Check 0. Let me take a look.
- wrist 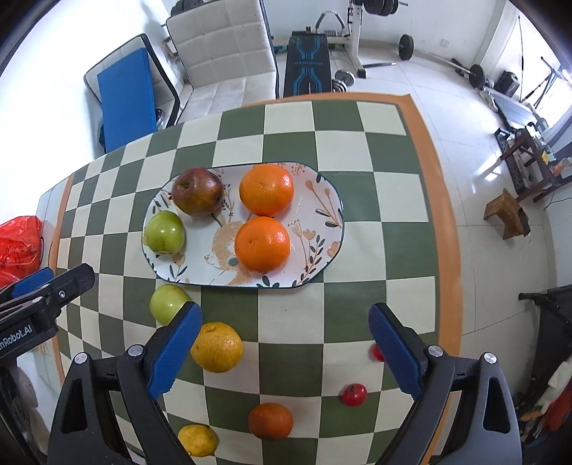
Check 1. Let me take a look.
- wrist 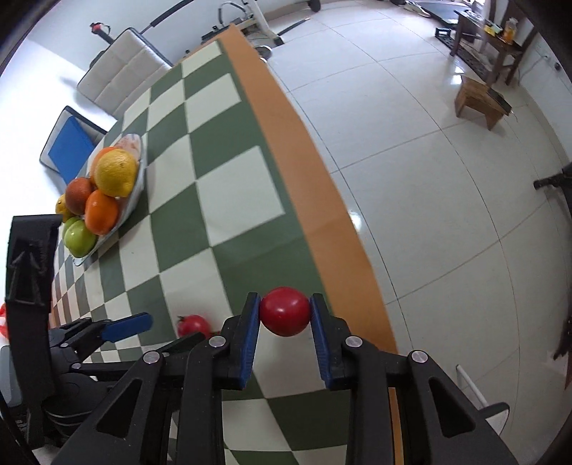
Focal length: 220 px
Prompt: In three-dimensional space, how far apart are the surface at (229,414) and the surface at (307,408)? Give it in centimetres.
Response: 8.6 centimetres

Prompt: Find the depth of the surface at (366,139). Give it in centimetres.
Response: 87.6 centimetres

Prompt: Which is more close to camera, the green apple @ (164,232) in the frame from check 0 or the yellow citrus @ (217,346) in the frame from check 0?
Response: the yellow citrus

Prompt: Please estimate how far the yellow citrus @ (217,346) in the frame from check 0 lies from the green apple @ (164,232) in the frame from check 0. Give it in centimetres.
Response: 14.7 centimetres

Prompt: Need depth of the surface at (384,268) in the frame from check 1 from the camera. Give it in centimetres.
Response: 79.8 centimetres

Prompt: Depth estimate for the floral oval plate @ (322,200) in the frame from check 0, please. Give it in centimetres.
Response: 26.3 centimetres

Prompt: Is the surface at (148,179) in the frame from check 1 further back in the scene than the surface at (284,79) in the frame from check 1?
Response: no

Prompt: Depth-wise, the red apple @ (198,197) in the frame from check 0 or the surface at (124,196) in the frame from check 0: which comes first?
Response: the red apple @ (198,197) in the frame from check 0

